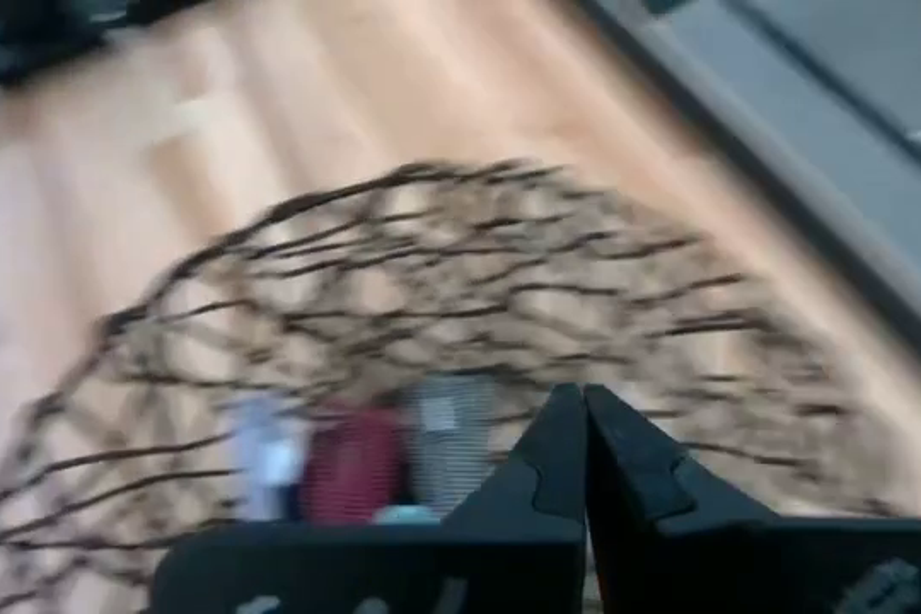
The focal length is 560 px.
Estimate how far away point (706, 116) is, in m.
0.373
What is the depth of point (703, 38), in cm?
162.9
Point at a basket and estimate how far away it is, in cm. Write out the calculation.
Location: (439, 270)
Edges: (26, 420), (788, 321)
Size in pixels = √((788 - 26)² + (420 - 321)²) = 768 px
Actual size ≈ 44.0 cm
Distance = focal length · actual size / size in pixels = 560 · 44.0 / 768 = 32.1 cm
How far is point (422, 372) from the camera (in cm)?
30.8
